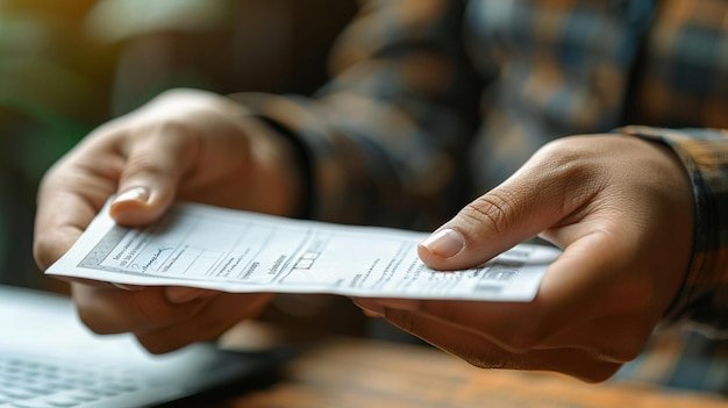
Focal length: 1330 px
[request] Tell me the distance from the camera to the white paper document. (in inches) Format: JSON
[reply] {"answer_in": 21}
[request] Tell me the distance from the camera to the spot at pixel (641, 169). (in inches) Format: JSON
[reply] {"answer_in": 21}
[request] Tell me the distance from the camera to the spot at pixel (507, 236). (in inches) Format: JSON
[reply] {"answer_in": 20}
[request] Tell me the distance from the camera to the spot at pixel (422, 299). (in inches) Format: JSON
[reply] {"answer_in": 18}
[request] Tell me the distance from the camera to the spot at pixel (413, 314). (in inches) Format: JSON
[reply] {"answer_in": 19}
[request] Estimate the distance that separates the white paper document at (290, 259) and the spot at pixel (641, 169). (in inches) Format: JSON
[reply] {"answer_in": 6}
